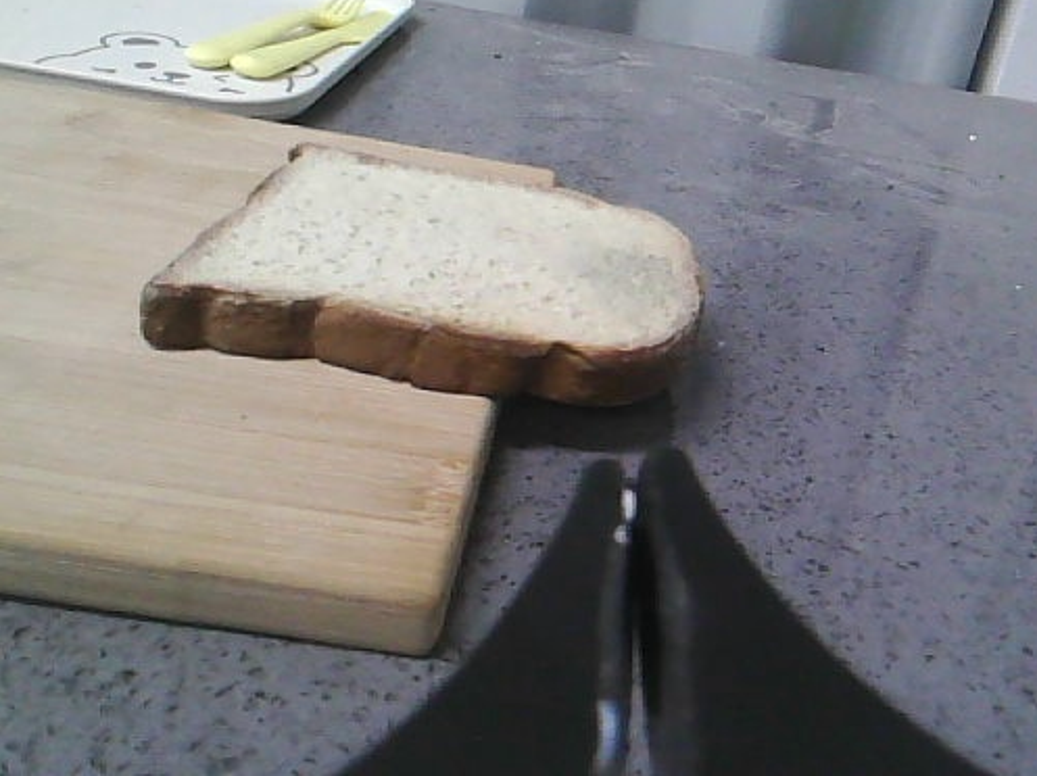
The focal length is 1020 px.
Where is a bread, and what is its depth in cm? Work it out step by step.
Pixel: (439, 276)
Edge pixels: (194, 240), (700, 317)
Size in pixels = √((700 - 194)² + (317 - 240)²) = 512 px
True size ≈ 13.7 cm
Distance = focal length · true size / size in pixels = 1020 · 13.7 / 512 = 27.3 cm
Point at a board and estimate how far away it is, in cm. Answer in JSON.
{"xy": [151, 464], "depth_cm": 21.6}
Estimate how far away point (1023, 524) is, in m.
0.276
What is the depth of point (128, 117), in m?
0.384
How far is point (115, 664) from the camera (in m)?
0.190
